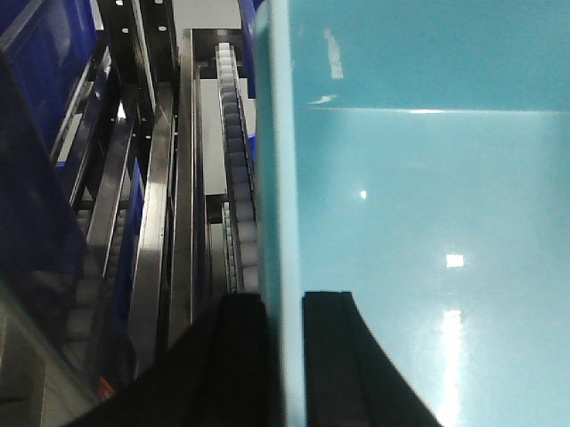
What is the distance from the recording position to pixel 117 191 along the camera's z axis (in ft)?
1.984

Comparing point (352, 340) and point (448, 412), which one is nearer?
point (352, 340)

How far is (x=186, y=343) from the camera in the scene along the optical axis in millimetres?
85

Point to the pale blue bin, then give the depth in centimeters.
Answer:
(419, 223), 20.7 centimeters

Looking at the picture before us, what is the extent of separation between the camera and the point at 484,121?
0.740ft

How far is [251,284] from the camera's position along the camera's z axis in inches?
19.44

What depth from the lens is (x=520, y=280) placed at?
202mm

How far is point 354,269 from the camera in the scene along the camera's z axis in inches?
8.00

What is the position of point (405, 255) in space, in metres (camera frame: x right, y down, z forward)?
(0.060, 0.028, 0.203)

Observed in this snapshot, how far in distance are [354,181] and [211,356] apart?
14.7 centimetres

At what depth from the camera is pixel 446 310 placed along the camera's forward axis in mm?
197

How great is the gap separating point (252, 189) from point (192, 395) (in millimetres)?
543

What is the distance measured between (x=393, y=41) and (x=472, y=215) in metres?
0.088

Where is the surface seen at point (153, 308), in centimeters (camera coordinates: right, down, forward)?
(-11.9, 11.2, 43.6)

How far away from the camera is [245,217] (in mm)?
567

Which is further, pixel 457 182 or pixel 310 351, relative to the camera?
pixel 457 182

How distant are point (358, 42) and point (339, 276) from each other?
0.105 meters

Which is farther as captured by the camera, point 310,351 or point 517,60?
point 517,60
